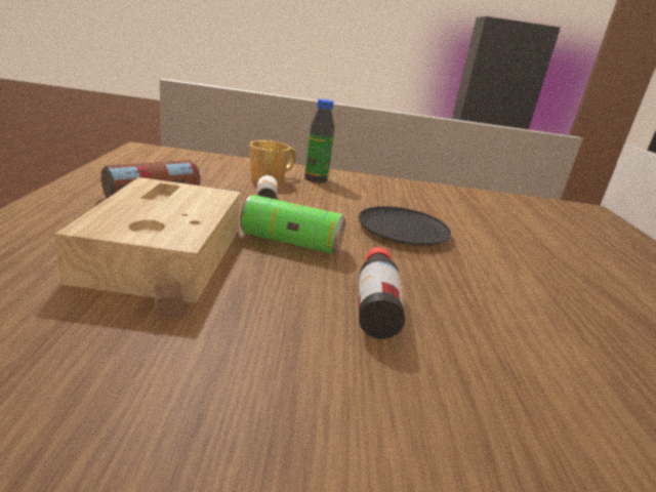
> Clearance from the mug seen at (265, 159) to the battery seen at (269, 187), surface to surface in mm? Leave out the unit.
45
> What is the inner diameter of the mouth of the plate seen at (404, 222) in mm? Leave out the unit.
141
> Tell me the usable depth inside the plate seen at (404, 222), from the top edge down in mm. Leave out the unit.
10
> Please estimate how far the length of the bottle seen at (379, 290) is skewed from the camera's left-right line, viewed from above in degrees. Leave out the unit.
86
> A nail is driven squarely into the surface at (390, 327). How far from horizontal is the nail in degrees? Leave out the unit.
0
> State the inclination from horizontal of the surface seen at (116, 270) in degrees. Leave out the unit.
90
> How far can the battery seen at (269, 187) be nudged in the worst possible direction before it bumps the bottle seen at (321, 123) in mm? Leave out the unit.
114
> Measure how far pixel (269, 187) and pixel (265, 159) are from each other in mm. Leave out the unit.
104
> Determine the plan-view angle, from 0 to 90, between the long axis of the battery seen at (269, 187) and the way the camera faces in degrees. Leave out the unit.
9
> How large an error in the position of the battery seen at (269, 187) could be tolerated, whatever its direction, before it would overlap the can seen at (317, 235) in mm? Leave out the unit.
78
